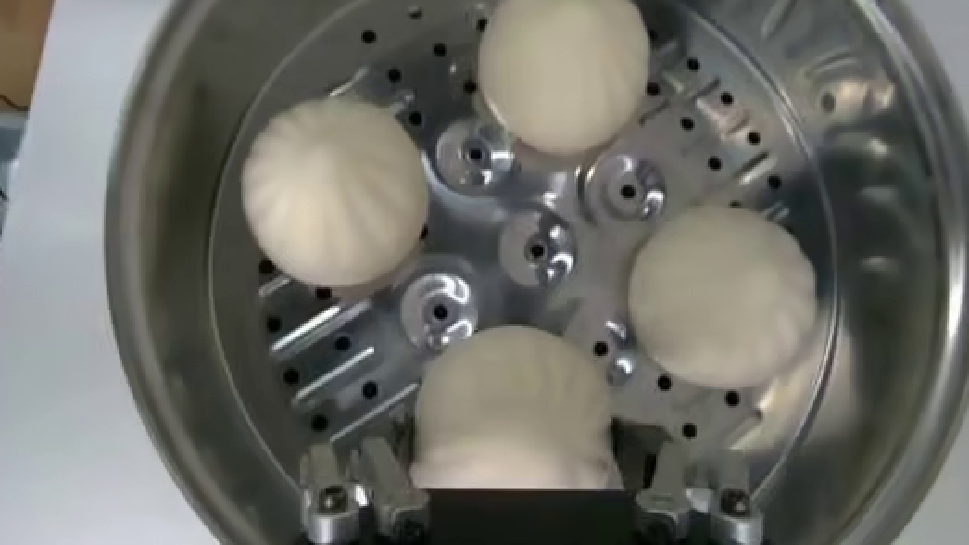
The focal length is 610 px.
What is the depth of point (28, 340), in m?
0.388
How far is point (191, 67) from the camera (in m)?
0.214
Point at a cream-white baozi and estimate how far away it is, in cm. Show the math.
Pixel: (336, 186)
Opposite edges: (334, 99), (334, 286)
Size in pixels = 286 − 99 = 187 px
True size ≈ 7.6 cm
Depth = focal length × true size ÷ size in pixels = 610 × 7.6 ÷ 187 = 24.8 cm
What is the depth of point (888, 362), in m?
0.222
